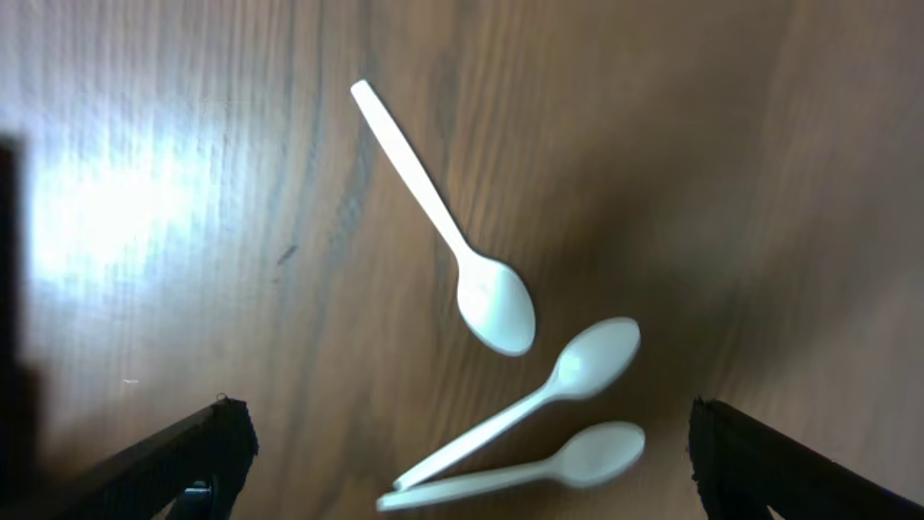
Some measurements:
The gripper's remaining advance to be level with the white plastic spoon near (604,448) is 14 centimetres.
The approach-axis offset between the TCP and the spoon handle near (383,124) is 17 centimetres.
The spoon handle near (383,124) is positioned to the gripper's left.
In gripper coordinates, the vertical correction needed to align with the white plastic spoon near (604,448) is 16 centimetres down.
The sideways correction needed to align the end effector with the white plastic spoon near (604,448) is 9 centimetres to the right.
